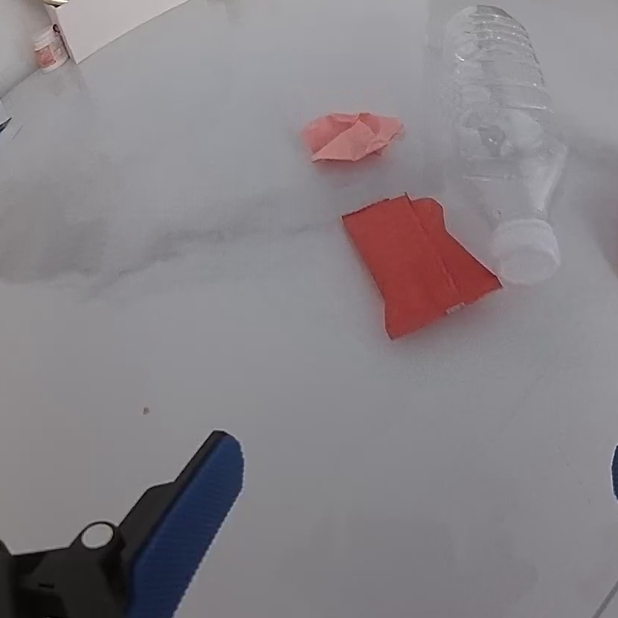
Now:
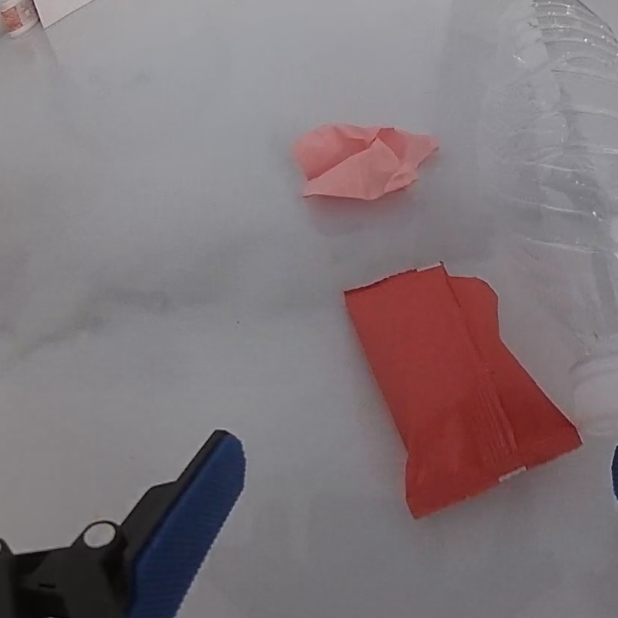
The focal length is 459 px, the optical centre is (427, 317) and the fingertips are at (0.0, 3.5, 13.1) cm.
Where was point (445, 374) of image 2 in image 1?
[408, 251]
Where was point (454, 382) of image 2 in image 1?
[413, 254]
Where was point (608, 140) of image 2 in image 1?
[515, 101]
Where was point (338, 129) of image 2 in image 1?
[330, 116]
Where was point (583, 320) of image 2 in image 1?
[495, 210]
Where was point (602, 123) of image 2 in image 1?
[512, 91]
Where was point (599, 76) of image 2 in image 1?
[511, 60]
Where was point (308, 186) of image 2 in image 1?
[311, 156]
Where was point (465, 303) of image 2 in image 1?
[421, 213]
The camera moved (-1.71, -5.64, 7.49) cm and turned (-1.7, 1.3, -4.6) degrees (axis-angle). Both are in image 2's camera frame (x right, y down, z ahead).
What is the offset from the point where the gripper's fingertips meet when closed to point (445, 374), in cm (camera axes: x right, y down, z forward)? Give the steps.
In image 1: (408, 251)
Lens distortion: small
Without the rotation = (408, 251) rotated by (1.7, -1.3, 4.6) degrees = (403, 235)
Disparity in y = 235 − 374 = -139 px
Pixels from centre = 235 − 317 = -82 px
Depth = (focal length × move down − pixels from centre × move ahead) ÷ disparity = (459 × (-5.64) − (-82) × 7.49) ÷ (-139) = (-2588.76 − (-614.18)) ÷ (-139) = -1974.58 ÷ (-139) = 14.2 cm
Right of the camera = (x − centre x) × depth ÷ focal length = (445 − 427) × 14.2 ÷ 459 = 0.6 cm
Down from the camera = (y − centre y) × depth ÷ focal length = (374 − 317) × 14.2 ÷ 459 = 1.8 cm
Offset = (right, down, depth) − fingertips = (0.6, 1.8, 14.2) − (0.0, 3.5, 13.1) = (0.6, -1.7, 1.1) cm
Between the fingers? no
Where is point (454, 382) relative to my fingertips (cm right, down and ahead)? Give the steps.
In image 1: (413, 254)
Lens distortion: small
Without the rotation = (413, 254) rotated by (1.7, -1.3, 4.6) degrees = (408, 239)
Disparity in y = 239 − 382 = -143 px
Pixels from centre = 239 − 317 = -78 px
Depth = (focal length × move down − pixels from centre × move ahead) ÷ disparity = (459 × (-5.64) − (-78) × 7.49) ÷ (-143) = (-2588.76 − (-584.22)) ÷ (-143) = -2004.54 ÷ (-143) = 14.0 cm
Right of the camera = (x − centre x) × depth ÷ focal length = (454 − 427) × 14.0 ÷ 459 = 0.8 cm
Down from the camera = (y − centre y) × depth ÷ focal length = (382 − 317) × 14.0 ÷ 459 = 2.0 cm
Offset = (right, down, depth) − fingertips = (0.8, 2.0, 14.0) − (0.0, 3.5, 13.1) = (0.8, -1.5, 0.9) cm
Between the fingers? maybe
